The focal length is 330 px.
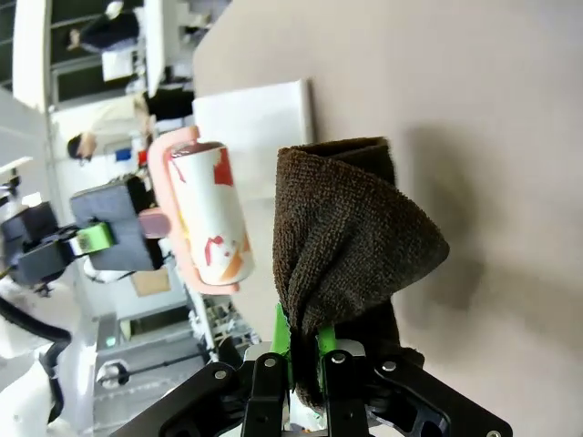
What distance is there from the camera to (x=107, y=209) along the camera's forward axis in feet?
0.860

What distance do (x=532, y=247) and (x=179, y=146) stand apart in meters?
0.231

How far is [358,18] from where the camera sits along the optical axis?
8.15 inches

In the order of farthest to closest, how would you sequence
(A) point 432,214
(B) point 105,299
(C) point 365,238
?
(B) point 105,299
(A) point 432,214
(C) point 365,238

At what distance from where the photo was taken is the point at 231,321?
2372 millimetres

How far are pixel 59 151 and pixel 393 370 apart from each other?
5.862m

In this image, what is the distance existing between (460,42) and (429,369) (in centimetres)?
22.3

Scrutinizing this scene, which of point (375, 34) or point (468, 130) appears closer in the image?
point (468, 130)

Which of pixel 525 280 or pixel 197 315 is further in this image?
pixel 197 315

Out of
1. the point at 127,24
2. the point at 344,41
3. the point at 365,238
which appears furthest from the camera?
the point at 127,24

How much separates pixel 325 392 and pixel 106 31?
3.861m

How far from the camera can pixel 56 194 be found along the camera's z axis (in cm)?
437.2

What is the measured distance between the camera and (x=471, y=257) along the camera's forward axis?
6.85 inches

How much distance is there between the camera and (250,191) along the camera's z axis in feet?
1.080

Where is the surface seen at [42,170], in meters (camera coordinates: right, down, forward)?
(-3.605, -0.777, 3.824)

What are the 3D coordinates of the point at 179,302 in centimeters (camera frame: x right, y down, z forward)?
(-186.5, 131.2, 526.5)

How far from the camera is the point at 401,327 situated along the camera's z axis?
0.805ft

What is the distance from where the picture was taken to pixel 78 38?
2649 millimetres

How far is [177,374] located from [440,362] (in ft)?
14.567

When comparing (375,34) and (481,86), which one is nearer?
(481,86)

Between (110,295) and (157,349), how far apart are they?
116.1 cm

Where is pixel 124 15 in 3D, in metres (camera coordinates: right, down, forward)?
(-1.744, -2.177, 2.678)

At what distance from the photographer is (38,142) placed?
376.3 centimetres
